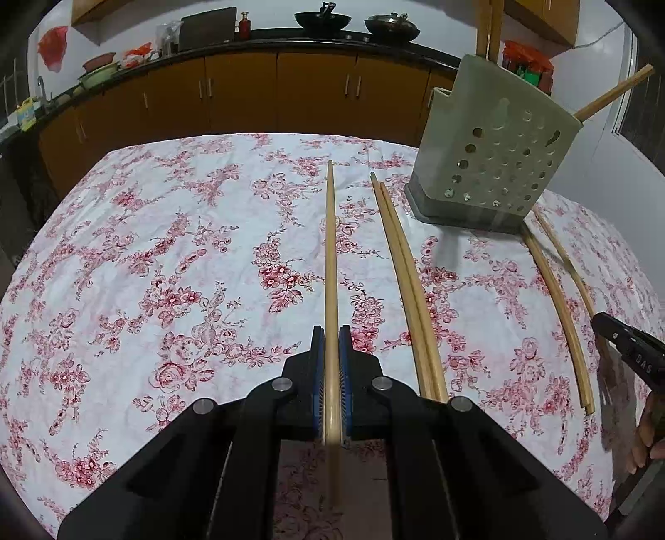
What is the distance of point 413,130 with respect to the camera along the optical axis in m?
1.216

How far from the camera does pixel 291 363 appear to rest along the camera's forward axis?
9.1 centimetres

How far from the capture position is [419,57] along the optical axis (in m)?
0.884

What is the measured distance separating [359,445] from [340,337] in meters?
0.054

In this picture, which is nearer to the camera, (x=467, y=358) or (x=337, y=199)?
(x=467, y=358)

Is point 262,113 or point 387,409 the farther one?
point 262,113

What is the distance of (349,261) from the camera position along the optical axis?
16.9 centimetres

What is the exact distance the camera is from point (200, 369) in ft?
0.365

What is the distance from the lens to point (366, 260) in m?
0.170

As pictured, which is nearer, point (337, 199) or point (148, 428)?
point (148, 428)

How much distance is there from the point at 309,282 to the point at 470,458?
126mm

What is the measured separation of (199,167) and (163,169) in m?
0.048

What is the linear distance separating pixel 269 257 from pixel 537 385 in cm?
20.3

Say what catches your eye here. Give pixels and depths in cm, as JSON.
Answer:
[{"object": "holder", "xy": [491, 166], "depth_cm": 16.2}, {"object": "chopstick", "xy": [331, 249], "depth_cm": 16.7}]

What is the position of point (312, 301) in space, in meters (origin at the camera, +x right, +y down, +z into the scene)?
(-0.011, 0.018, 0.146)

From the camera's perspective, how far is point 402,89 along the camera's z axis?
1.031 meters

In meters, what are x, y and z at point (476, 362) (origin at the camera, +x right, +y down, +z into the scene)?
(0.086, 0.055, 0.129)

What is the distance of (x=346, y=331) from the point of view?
0.115 meters
